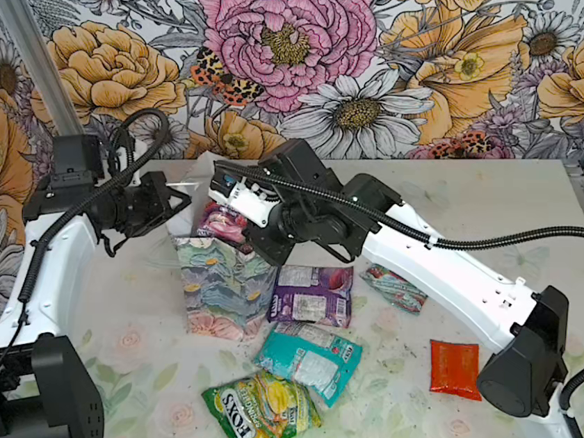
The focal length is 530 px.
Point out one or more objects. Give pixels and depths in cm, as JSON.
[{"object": "green Fox's candy packet", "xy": [264, 410], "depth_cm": 84.1}]
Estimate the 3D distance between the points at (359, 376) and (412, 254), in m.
0.430
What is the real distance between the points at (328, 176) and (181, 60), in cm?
58.9
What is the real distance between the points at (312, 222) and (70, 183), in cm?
31.5
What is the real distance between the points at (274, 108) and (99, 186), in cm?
52.9
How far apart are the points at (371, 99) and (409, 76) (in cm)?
9.5
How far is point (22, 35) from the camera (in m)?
0.980
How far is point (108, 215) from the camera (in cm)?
66.7
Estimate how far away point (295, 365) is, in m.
0.871
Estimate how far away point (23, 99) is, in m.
1.013
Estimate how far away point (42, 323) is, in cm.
47.6
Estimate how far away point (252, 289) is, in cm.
83.5
